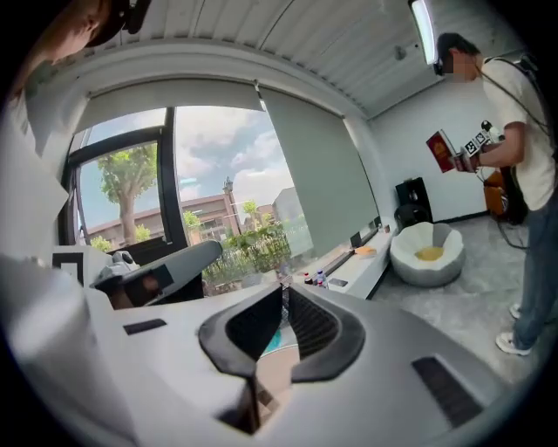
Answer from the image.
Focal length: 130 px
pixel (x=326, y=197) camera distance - 124 centimetres
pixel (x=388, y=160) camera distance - 232 centimetres
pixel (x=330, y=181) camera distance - 133 centimetres
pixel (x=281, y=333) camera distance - 64 centimetres
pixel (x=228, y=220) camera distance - 80 centimetres
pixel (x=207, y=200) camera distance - 74 centimetres
